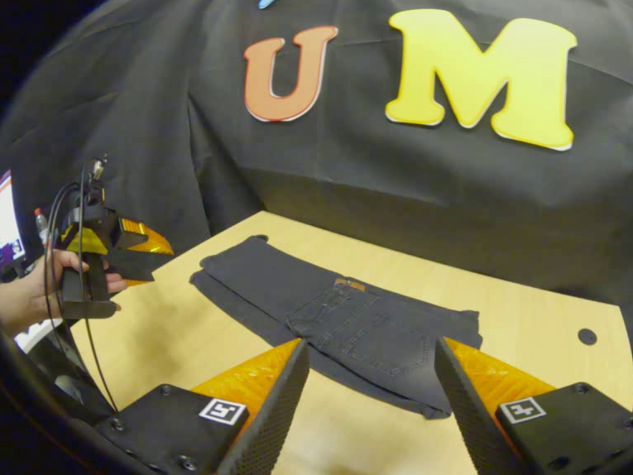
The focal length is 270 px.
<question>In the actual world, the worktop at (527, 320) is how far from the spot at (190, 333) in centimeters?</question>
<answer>Around 65.6 cm.</answer>
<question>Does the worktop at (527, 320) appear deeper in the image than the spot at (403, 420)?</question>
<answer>Yep.</answer>
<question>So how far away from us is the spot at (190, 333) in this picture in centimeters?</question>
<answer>Around 44.8 cm.</answer>
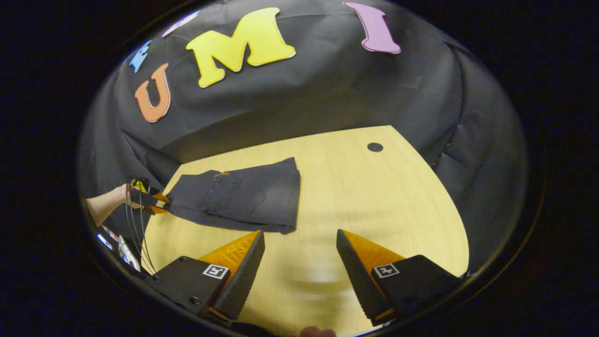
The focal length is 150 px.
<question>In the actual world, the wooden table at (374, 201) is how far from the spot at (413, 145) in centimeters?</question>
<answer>Around 47.7 cm.</answer>
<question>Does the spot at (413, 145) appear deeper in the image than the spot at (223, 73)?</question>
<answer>Yep.</answer>
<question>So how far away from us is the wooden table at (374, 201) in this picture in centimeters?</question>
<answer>Around 31.1 cm.</answer>
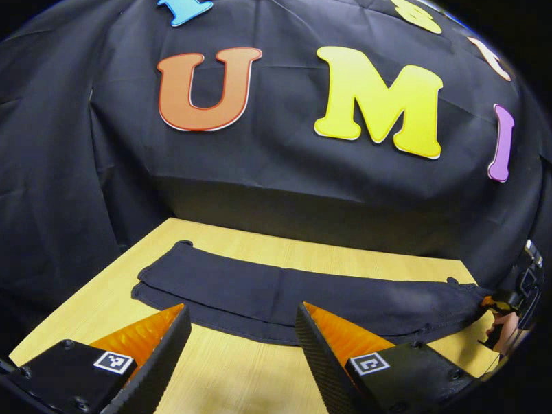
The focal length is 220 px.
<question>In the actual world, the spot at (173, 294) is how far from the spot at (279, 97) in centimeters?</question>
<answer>Around 57.1 cm.</answer>
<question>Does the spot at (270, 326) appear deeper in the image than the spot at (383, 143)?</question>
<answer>Nope.</answer>
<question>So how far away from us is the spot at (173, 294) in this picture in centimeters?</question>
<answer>Around 38.2 cm.</answer>
